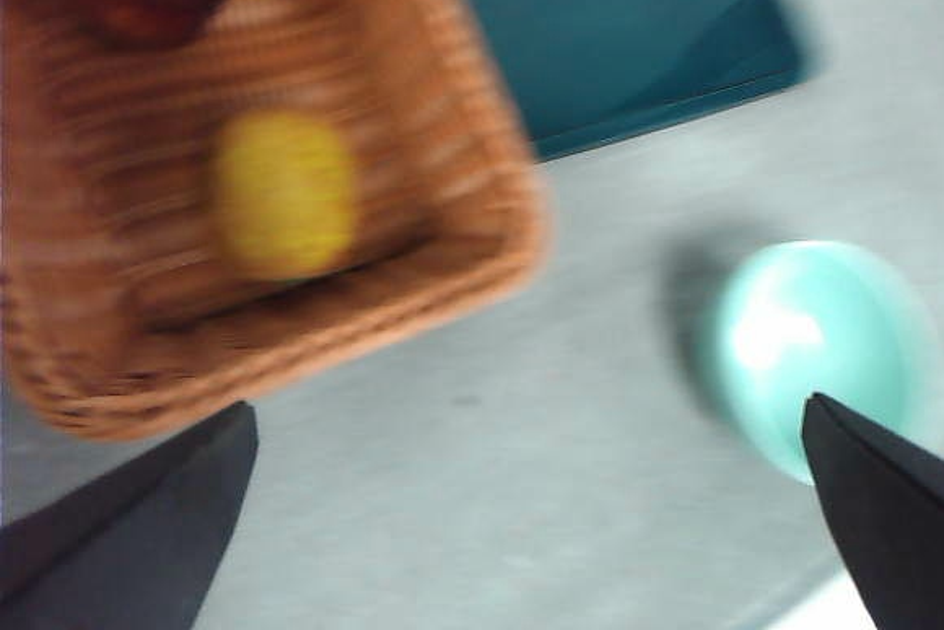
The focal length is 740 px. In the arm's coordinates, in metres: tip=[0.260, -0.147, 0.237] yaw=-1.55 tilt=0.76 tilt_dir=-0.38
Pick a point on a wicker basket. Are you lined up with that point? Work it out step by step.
Wicker basket: at (132, 332)
Going straight down, the gripper lands at: (357, 463)
Offset right in the picture ~ -0.090 m
Offset up in the picture ~ 0.047 m
Picture right, in the arm's axes = (cos(yaw), sin(yaw)) = (cos(-1.55), sin(-1.55)) = (0.021, -1.000)
Picture up, in the arm's axes = (-sin(yaw), cos(yaw)) = (1.000, 0.021)
Move = offset right * picture right + offset up * picture up = -0.090 * (0.021, -1.000) + 0.047 * (1.000, 0.021) = (0.045, 0.091) m
Target = tip + move = (0.260, -0.147) + (0.045, 0.091) = (0.305, -0.056) m
Distance to move = sqrt(0.045**2 + 0.091**2) = 0.102 m
Lined up (within 0.02 m)? 0.102 >= 0.02, so no
